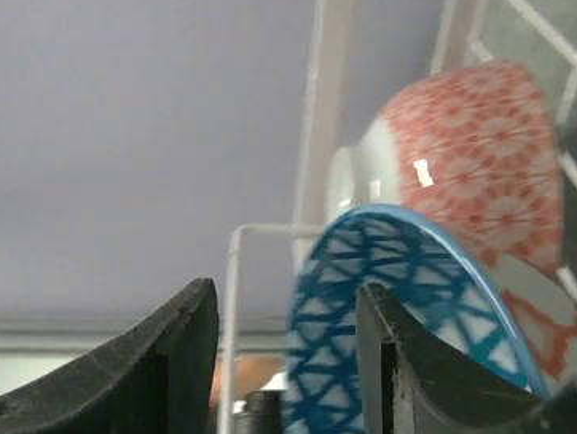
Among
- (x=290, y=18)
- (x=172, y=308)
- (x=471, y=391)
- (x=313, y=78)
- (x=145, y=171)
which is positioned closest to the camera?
(x=471, y=391)

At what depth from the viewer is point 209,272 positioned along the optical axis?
65.6cm

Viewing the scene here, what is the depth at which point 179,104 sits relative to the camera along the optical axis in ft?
1.678

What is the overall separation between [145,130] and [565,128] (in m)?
0.355

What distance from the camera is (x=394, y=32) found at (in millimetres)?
475

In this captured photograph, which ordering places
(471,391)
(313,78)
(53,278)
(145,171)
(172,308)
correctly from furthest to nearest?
(53,278)
(145,171)
(313,78)
(172,308)
(471,391)

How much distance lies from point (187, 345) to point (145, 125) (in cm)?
44.1

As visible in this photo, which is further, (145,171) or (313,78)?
(145,171)

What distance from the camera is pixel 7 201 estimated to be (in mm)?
568

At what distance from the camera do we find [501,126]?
7.53 inches

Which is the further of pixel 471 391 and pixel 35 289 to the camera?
pixel 35 289

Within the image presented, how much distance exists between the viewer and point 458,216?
0.601 ft

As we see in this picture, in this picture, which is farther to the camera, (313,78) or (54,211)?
(54,211)

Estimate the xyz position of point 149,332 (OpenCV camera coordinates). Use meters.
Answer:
(-0.023, 0.019, 0.106)

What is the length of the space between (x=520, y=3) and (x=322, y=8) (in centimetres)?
17.9

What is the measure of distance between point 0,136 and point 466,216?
1.469ft

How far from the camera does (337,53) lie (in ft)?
1.589

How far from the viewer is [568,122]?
0.261 meters

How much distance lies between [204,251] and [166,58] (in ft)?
0.714

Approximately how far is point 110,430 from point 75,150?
503mm

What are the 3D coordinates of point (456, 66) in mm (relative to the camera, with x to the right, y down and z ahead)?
(108, -97, 399)

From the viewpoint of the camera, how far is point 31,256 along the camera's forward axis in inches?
24.38

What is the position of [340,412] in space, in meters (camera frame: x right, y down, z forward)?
(0.015, 0.056, 0.178)
